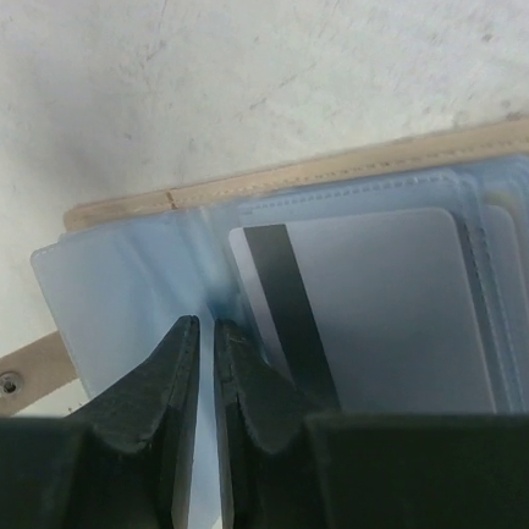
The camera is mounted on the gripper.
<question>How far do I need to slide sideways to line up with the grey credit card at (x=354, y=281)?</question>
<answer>3.3 cm to the right</answer>
